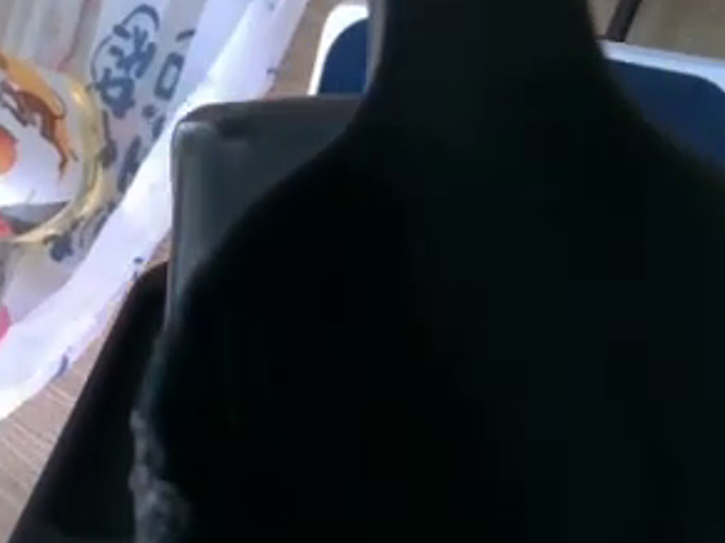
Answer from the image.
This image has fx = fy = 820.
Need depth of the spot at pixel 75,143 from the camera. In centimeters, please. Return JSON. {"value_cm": 29.2}
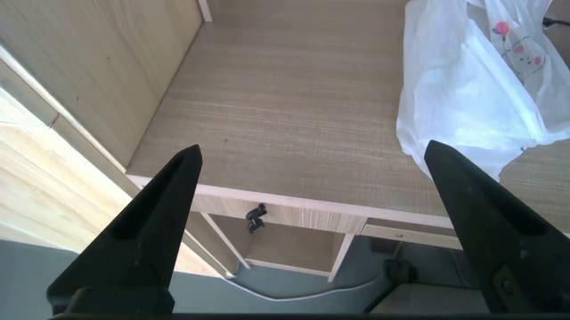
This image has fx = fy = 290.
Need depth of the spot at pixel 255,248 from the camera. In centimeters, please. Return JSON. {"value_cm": 91.2}
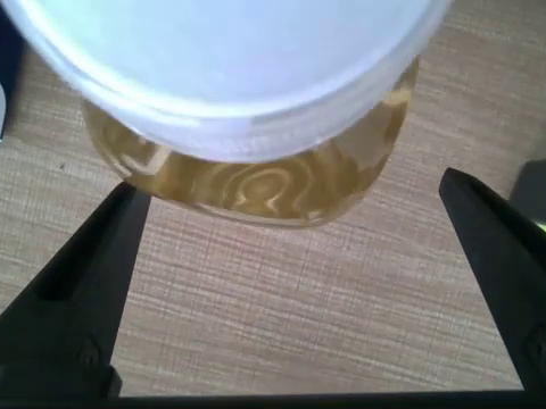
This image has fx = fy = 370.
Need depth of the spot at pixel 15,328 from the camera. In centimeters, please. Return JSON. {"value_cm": 6.7}
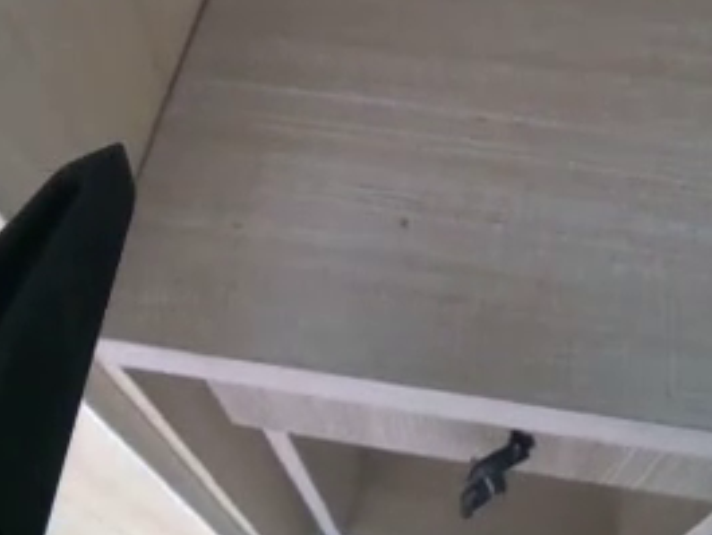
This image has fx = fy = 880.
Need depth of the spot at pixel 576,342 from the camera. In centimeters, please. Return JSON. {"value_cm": 33.7}
